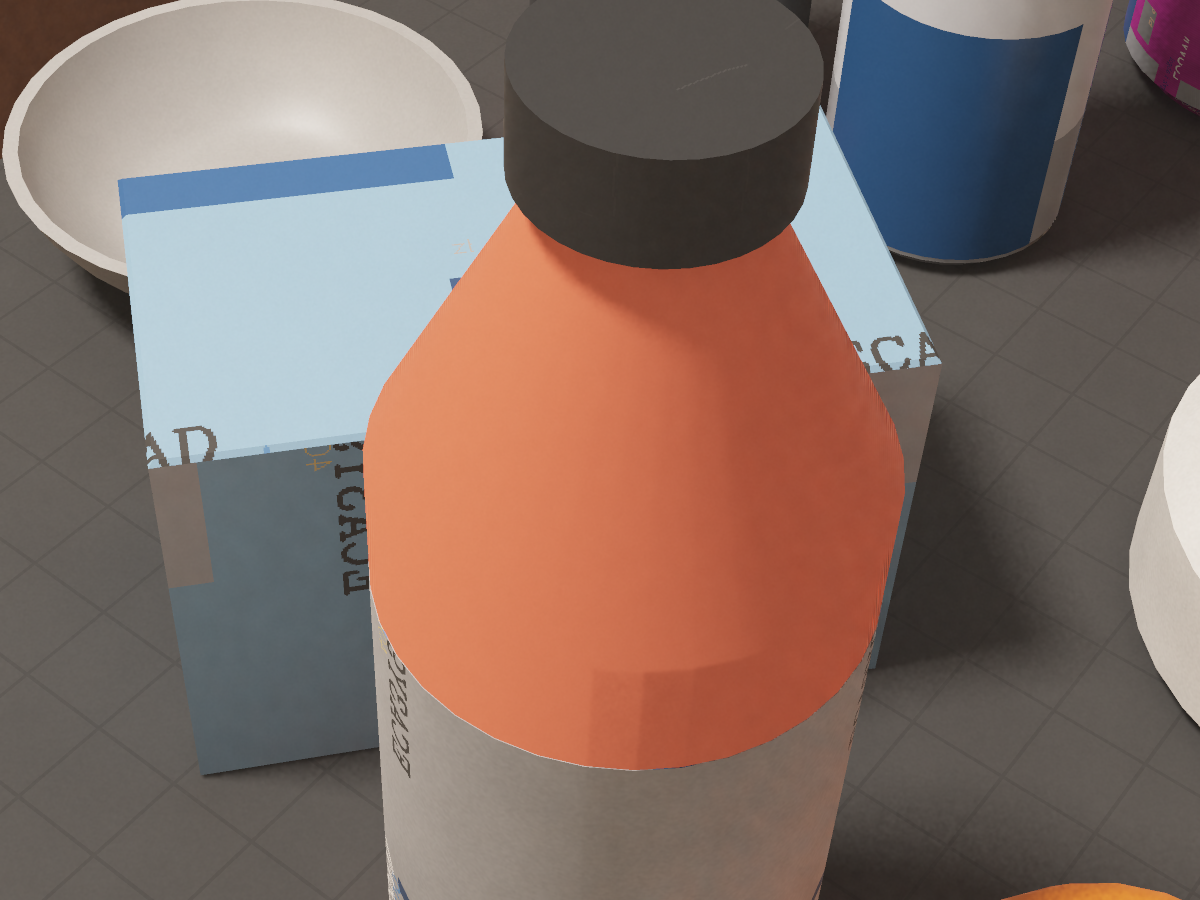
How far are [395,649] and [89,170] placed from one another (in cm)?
23.5

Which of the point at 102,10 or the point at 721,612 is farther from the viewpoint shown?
the point at 102,10

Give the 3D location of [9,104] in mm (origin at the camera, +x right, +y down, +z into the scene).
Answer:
(-247, -144, 883)

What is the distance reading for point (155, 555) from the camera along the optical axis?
386 millimetres

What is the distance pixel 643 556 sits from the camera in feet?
0.696

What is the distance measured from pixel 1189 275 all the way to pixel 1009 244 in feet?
0.134

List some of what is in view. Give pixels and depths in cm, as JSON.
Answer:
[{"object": "bottle", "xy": [631, 488], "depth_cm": 21.0}]

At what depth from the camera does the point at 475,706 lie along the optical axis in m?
0.230

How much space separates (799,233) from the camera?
1.104 feet

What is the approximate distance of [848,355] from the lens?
225 mm

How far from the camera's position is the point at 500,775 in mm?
236

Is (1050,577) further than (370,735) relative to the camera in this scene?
Yes

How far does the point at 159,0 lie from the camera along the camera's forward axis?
927 millimetres

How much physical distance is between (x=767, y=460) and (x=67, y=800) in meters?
0.181

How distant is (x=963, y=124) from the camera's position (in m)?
0.417

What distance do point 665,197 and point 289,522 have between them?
13.6 cm

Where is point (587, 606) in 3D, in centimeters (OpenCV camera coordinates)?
(-0.1, 1.6, 21.4)

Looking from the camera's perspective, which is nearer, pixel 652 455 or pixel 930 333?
pixel 652 455
